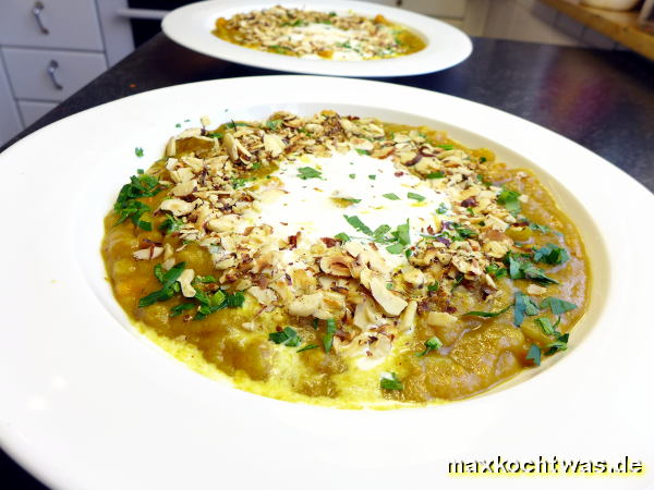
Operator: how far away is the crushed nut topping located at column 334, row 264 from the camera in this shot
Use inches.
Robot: 9.6 inches
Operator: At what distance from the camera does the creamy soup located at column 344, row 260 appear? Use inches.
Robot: 9.6 inches
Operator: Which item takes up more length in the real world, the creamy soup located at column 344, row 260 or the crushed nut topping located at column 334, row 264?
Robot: The creamy soup
